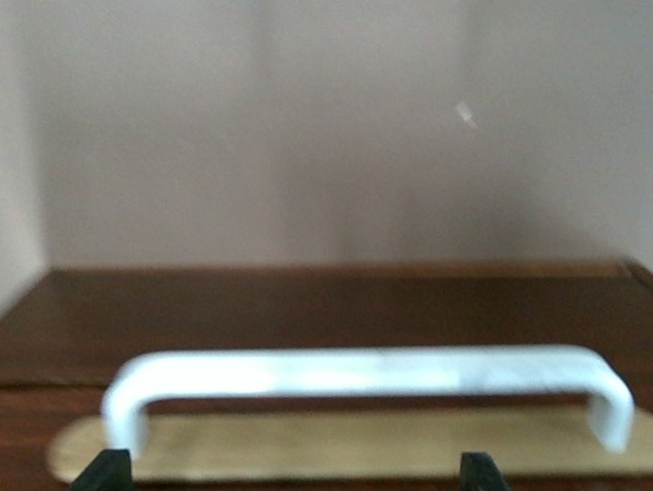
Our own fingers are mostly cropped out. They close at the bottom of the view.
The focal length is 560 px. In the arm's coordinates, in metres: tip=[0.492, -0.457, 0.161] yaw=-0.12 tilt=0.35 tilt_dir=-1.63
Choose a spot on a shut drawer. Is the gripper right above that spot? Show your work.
Shut drawer: pixel (297, 339)
Going straight down, the gripper lands at: (297, 444)
Error right in the image: about -0.003 m
Error up in the image: about -0.008 m (measured parallel to the ground, though from here the point appears above the landing spot)
Image right, in the arm's axes = (cos(yaw), sin(yaw)) = (cos(-0.12), sin(-0.12)) = (0.993, -0.120)
Image up, in the arm's axes = (-sin(yaw), cos(yaw)) = (0.120, 0.993)
Move = error right * image right + error up * image up = -0.003 * (0.993, -0.120) + (-0.008) * (0.120, 0.993) = (-0.004, -0.008) m
New position = tip + move = (0.492, -0.457) + (-0.004, -0.008) = (0.488, -0.465) m
Length of the move = sqrt((-0.004)^2 + (-0.008)^2) = 0.009 m
Lined up (within 0.02 m)? 0.009 < 0.02, so yes
